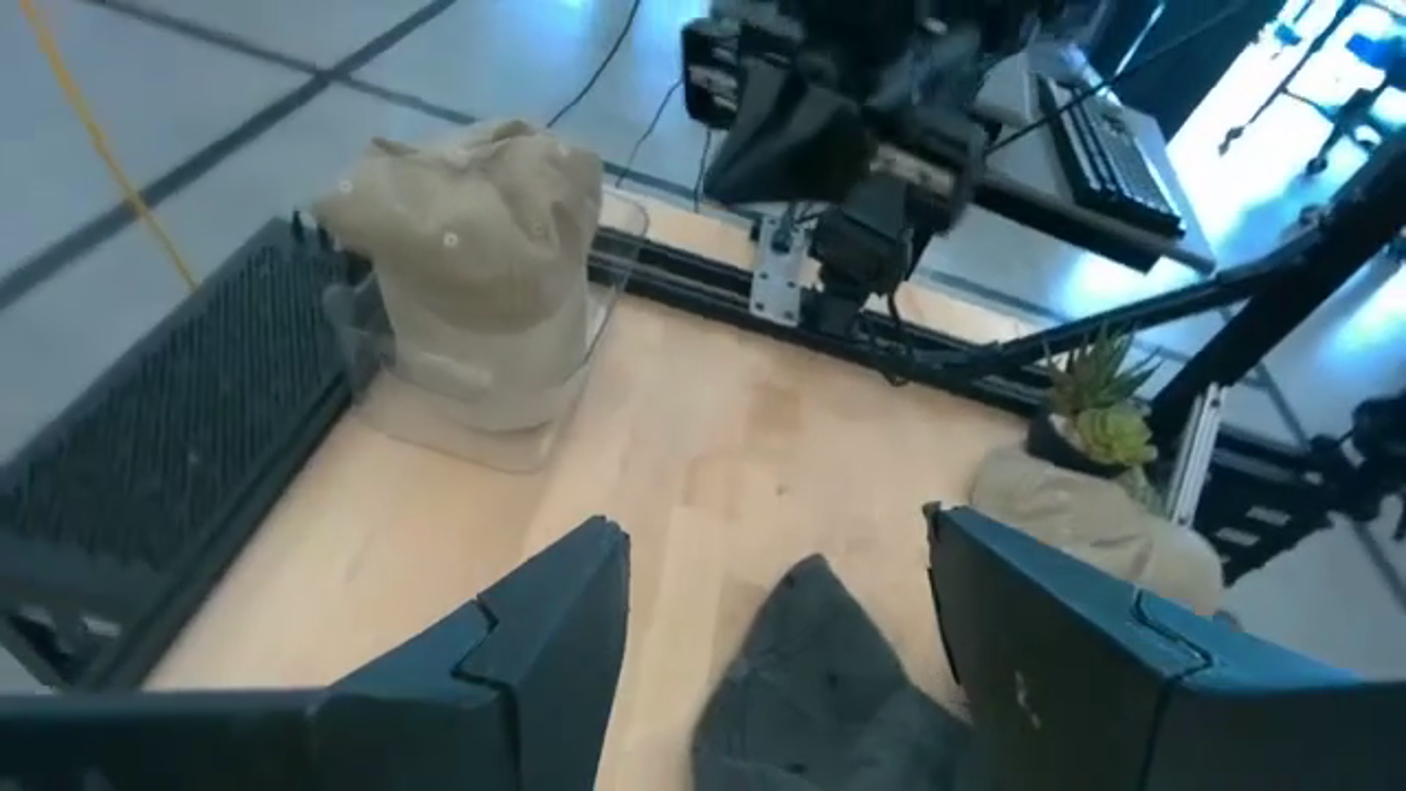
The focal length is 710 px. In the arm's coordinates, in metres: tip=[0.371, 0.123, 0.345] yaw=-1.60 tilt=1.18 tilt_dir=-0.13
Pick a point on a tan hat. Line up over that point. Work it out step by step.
Tan hat: pixel (466, 209)
Spot straight below the gripper: below the picture
Offset right in the picture ≈ -0.123 m
Offset up in the picture ≈ 0.324 m
Picture right, in the arm's axes = (cos(yaw), sin(yaw)) = (cos(-1.60), sin(-1.60)) = (-0.029, -1.000)
Picture up, in the arm's axes = (-sin(yaw), cos(yaw)) = (1.000, -0.029)
Move = offset right · picture right + offset up · picture up = -0.123 · (-0.029, -1.000) + 0.324 · (1.000, -0.029) = (0.328, 0.114) m
Goal = tip + move = (0.371, 0.123) + (0.328, 0.114) = (0.699, 0.237) m
Length of the move = √(0.328² + 0.114²) = 0.347 m
Lined up to begin with (within 0.02 m)? 0.347 ≥ 0.02, so no
